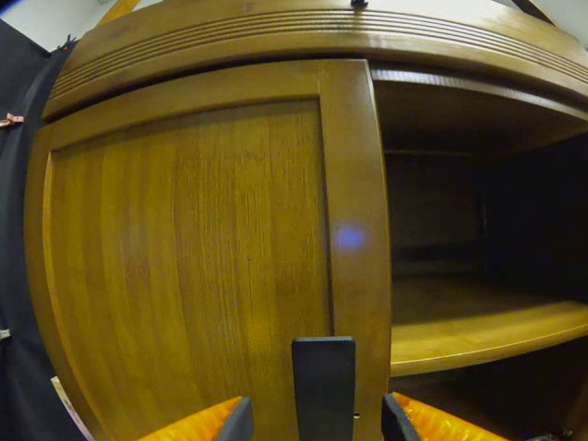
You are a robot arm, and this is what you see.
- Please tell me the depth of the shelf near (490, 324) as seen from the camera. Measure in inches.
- Approx. 8.1 inches.
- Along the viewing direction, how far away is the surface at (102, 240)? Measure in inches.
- Approx. 6.7 inches.
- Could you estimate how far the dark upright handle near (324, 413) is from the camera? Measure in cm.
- Approx. 11.5 centimeters.
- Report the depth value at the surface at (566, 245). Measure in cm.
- Approx. 24.6 centimeters.
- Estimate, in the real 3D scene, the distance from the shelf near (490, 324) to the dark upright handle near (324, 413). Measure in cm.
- Approx. 18.8 centimeters.
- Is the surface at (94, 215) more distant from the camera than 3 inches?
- Yep.
